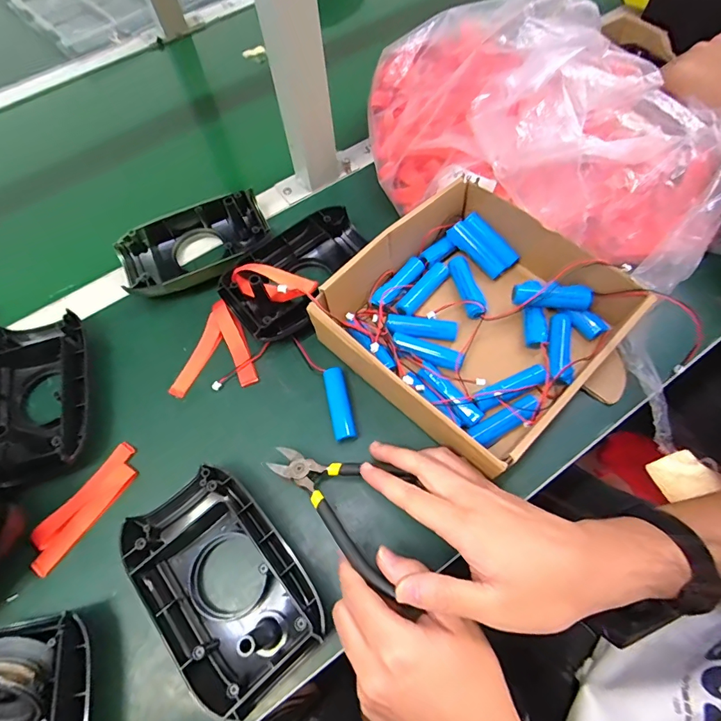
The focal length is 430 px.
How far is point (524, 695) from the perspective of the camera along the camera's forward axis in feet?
1.110

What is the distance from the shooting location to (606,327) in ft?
1.267

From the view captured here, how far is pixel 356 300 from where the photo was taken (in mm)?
426

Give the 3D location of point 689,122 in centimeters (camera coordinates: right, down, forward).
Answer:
(29.8, -21.5, 38.9)

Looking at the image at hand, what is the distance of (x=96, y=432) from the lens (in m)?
0.395

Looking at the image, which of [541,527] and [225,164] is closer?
[541,527]

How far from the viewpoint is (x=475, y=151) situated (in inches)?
15.64

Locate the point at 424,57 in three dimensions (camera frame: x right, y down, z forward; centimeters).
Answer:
(6.7, -32.0, 45.4)

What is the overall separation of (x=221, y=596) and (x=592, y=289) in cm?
40.3

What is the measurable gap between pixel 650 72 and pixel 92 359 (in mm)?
611

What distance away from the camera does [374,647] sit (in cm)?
26.0

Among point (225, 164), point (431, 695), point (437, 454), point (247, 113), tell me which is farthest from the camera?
point (225, 164)

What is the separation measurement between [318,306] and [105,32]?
666 millimetres

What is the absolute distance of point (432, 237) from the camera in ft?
1.435

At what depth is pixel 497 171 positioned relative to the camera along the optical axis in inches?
15.87

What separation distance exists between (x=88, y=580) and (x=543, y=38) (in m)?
0.575

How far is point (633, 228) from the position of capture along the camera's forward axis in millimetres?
414

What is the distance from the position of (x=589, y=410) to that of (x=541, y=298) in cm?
10.8

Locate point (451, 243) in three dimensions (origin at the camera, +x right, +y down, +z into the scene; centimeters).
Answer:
(9.2, -11.8, 43.5)

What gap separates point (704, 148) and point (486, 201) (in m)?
0.196

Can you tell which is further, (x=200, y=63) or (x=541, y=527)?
(x=200, y=63)

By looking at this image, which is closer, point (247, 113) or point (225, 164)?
point (247, 113)

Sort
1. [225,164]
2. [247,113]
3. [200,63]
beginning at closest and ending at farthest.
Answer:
1. [200,63]
2. [247,113]
3. [225,164]
